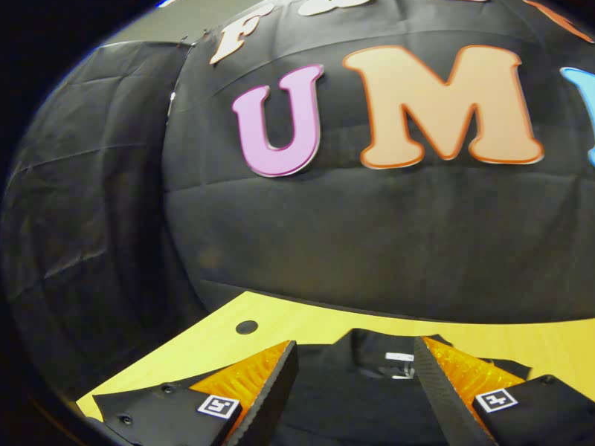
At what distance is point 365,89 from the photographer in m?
0.41

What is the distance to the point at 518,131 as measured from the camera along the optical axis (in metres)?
0.27

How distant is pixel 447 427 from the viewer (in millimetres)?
49

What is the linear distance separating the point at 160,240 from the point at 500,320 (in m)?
1.13

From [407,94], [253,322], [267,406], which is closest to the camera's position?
[267,406]

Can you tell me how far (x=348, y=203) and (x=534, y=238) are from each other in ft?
1.23

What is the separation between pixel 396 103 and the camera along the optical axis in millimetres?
383

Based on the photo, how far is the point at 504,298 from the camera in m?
0.33

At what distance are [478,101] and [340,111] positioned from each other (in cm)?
26.9

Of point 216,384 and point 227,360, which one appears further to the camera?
point 227,360

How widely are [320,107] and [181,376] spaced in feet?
2.09

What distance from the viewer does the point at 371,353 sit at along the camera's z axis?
308mm

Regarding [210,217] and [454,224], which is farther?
[210,217]

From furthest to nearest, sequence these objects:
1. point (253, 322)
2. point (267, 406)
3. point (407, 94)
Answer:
point (253, 322) > point (407, 94) > point (267, 406)

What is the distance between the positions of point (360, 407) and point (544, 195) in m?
0.49

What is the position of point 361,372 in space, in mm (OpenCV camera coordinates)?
(79, 230, 268)

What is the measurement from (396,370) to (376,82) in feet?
1.85

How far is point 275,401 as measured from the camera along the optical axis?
3.23 inches

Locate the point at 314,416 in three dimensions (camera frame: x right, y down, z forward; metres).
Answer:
(0.005, 0.252, 0.201)

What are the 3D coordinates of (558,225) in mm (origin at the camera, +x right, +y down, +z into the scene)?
(450, -25, 250)

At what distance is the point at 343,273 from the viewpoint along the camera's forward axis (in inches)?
20.56

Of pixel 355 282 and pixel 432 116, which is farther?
pixel 355 282

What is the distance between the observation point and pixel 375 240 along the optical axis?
1.541 ft
